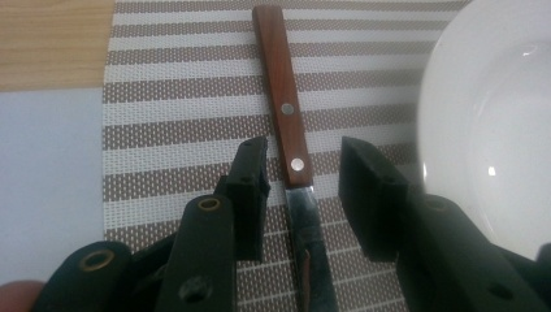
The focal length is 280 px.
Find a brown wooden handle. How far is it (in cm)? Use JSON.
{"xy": [268, 22], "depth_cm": 15.3}
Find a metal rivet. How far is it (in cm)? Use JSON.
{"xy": [296, 164], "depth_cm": 13.2}
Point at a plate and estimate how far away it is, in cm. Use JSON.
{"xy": [485, 116], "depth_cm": 14.7}
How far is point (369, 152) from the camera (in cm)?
9.1
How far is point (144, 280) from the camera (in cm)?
6.6
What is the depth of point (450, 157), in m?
0.119
